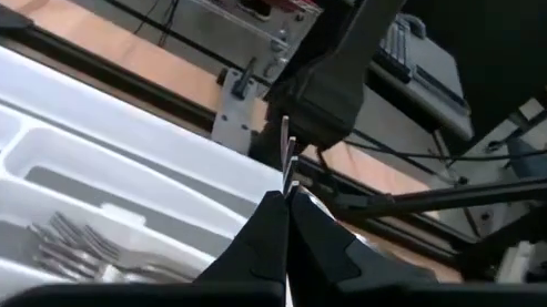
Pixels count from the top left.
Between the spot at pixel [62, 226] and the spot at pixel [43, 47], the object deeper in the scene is the spot at pixel [43, 47].
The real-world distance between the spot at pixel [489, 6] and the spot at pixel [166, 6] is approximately 2043 mm.
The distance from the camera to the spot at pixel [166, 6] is 2233 mm.
